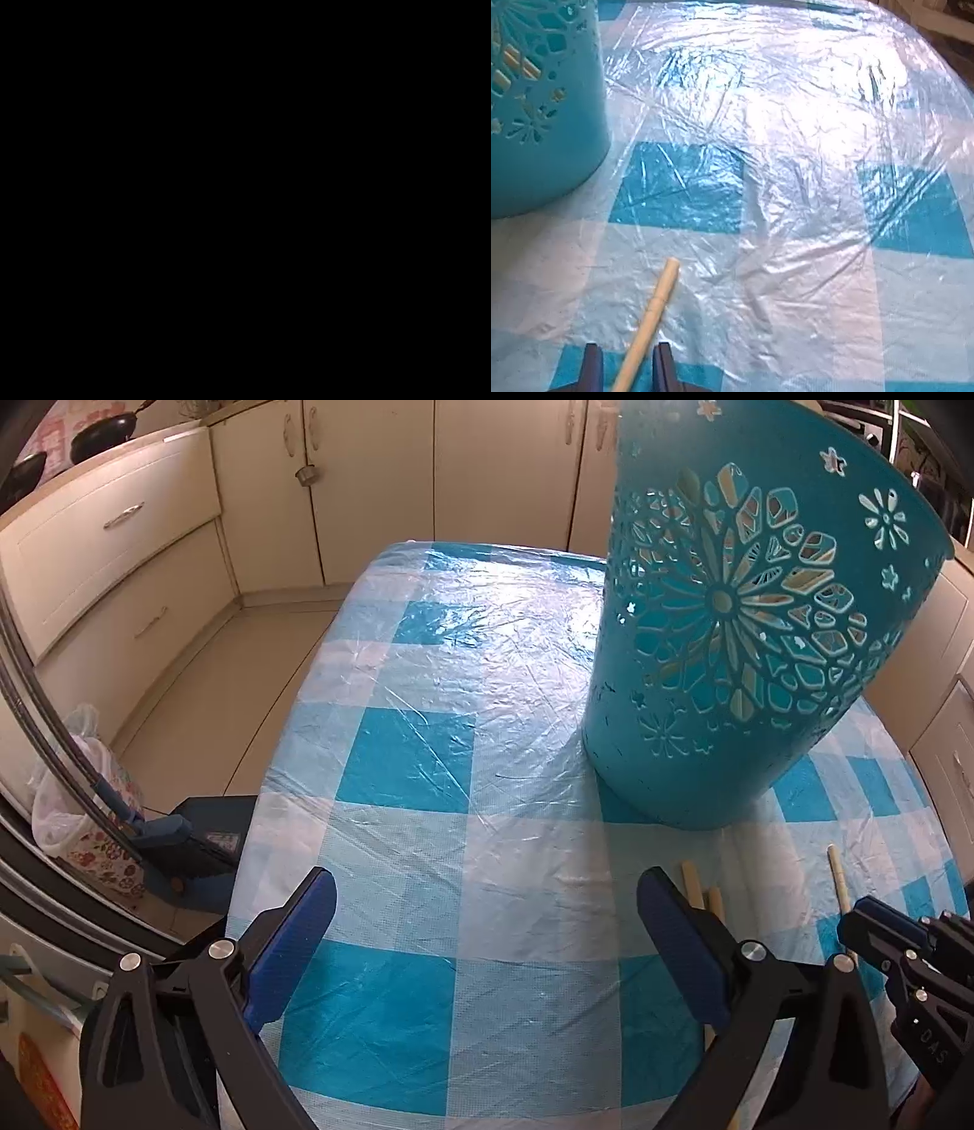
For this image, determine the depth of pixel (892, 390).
119 mm
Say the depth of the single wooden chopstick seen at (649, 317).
132 mm
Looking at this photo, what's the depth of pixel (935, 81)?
271 mm
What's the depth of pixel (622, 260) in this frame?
150 mm
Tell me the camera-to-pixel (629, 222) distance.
164 mm
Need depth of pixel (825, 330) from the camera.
134 mm
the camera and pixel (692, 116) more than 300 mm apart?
no
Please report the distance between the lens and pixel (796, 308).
140 mm
